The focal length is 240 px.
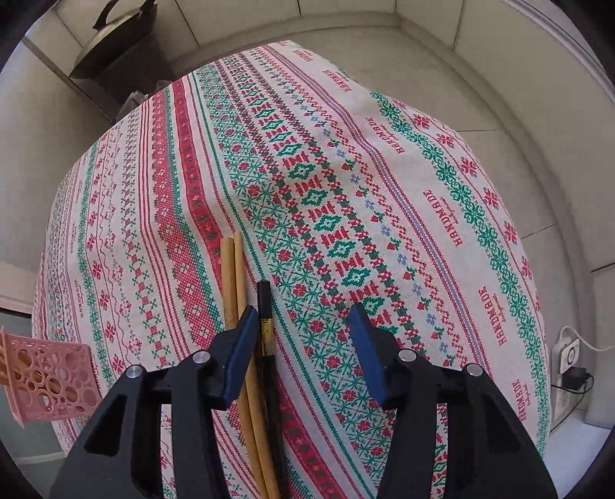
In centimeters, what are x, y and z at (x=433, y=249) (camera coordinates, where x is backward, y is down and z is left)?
(-12.4, -0.3, -7.6)

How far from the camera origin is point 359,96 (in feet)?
0.498

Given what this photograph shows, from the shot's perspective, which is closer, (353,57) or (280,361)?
(280,361)

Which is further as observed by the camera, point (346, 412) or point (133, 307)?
point (133, 307)

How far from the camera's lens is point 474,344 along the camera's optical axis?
0.105 metres

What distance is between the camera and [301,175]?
14.0 centimetres

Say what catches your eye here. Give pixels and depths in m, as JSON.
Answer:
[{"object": "leftover chopsticks", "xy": [234, 276], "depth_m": 0.133}]

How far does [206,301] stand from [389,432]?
0.135 meters

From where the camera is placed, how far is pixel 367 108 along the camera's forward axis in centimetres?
15.0

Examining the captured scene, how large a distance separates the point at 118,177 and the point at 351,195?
0.217 meters

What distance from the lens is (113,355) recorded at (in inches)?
5.28

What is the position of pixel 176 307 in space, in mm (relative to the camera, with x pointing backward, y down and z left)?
(-136, 35, 83)

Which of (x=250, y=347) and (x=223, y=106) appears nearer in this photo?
(x=250, y=347)

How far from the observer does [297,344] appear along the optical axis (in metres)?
0.122

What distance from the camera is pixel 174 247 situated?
5.68 inches

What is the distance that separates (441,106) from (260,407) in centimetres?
71.3

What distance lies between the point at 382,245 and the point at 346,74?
165 mm

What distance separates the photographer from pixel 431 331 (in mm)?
113
